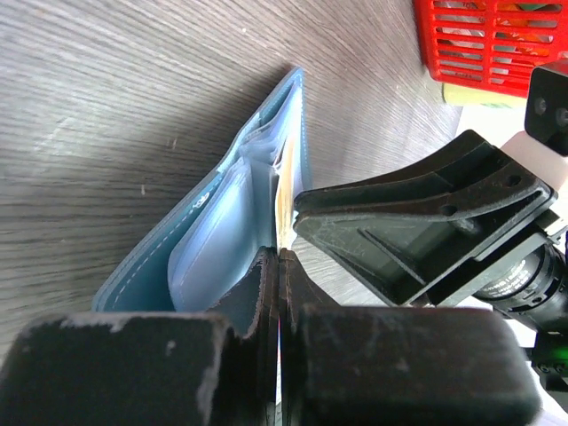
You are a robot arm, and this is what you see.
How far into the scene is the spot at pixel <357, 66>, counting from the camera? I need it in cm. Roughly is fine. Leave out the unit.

25

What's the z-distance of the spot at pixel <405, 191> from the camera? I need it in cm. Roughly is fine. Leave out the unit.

21

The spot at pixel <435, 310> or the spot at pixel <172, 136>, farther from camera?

spot at pixel <172, 136>

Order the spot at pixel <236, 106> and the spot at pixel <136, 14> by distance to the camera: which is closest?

spot at pixel <136, 14>

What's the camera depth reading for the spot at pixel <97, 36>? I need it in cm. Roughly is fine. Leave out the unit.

11

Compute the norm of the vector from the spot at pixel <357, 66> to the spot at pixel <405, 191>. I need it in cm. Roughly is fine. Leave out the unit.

11

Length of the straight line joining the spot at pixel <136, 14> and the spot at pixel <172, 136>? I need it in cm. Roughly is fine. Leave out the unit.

4

